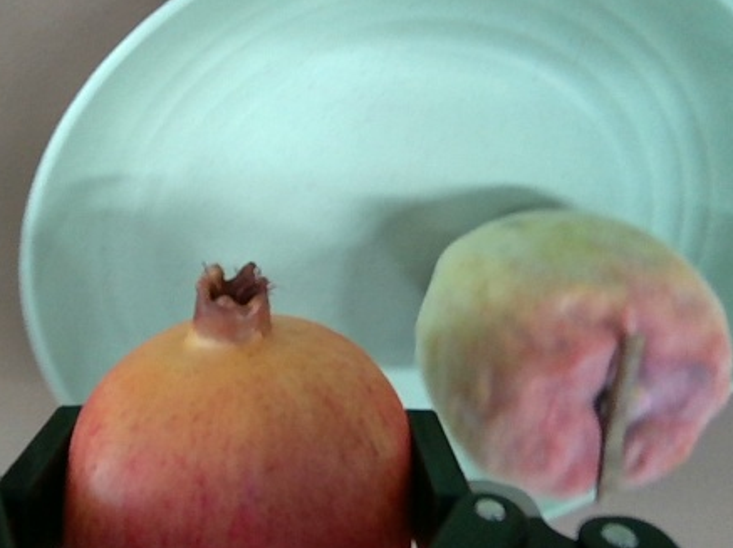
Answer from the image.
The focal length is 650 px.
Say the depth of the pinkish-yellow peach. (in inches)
5.9 inches
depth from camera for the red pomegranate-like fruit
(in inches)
4.3 inches
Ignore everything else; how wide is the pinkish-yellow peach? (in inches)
3.0 inches
